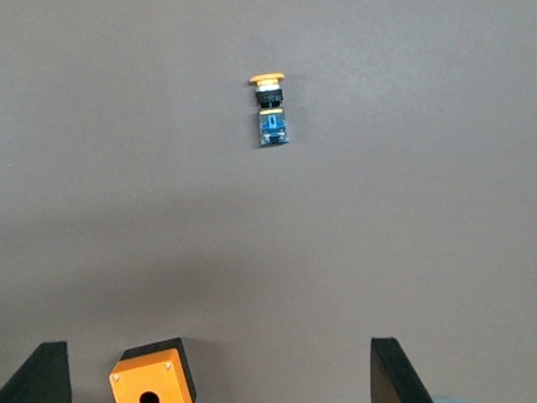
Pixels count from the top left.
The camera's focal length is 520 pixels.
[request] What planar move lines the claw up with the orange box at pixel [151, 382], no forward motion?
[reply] Left: 9.5 cm, down: 22.0 cm.
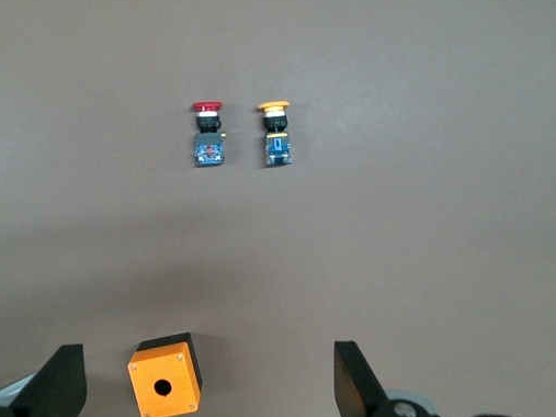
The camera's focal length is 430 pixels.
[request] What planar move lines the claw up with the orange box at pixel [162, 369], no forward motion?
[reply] Left: 7.7 cm, down: 19.1 cm.
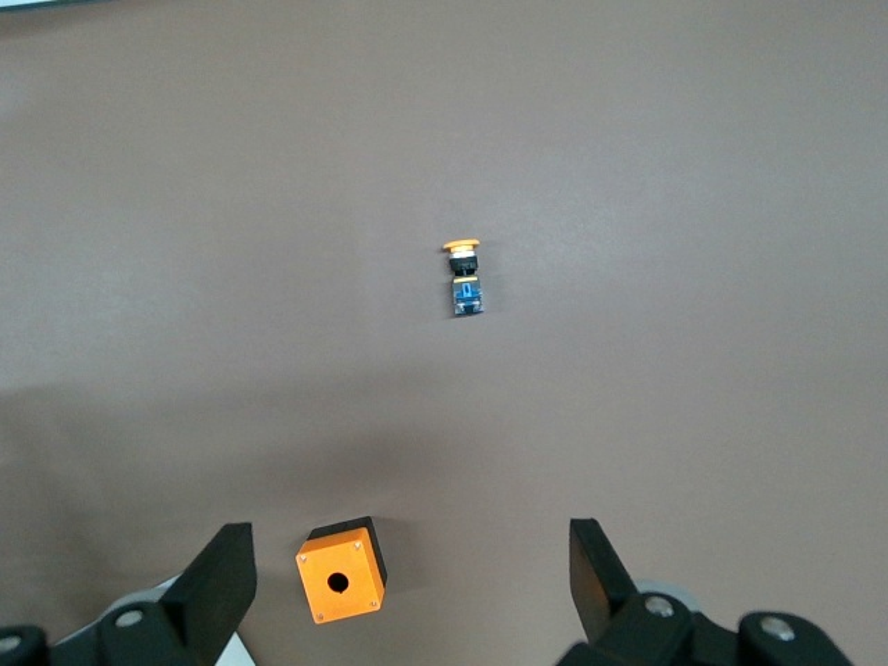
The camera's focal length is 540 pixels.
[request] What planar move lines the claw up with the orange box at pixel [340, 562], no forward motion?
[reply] Left: 9.5 cm, down: 21.7 cm.
